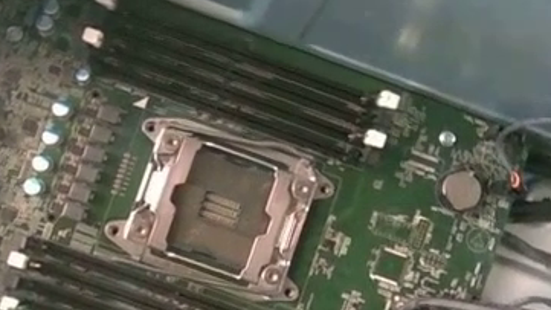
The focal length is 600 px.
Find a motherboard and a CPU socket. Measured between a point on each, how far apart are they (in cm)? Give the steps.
Motherboard: pixel (188, 211), depth: about 30.5 cm
CPU socket: pixel (222, 206), depth: about 30.6 cm
Difference in the image plane: about 1.7 cm
Depth difference = 30.6 - 30.5 = 0.1 cm
Total distance = sqrt(difference in the image plane^2 + depth difference^2) = sqrt(1.7^2 + 0.1^2) = 1.7 cm
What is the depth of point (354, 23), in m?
0.264
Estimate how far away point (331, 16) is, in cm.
26.3
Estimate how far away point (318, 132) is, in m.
0.309
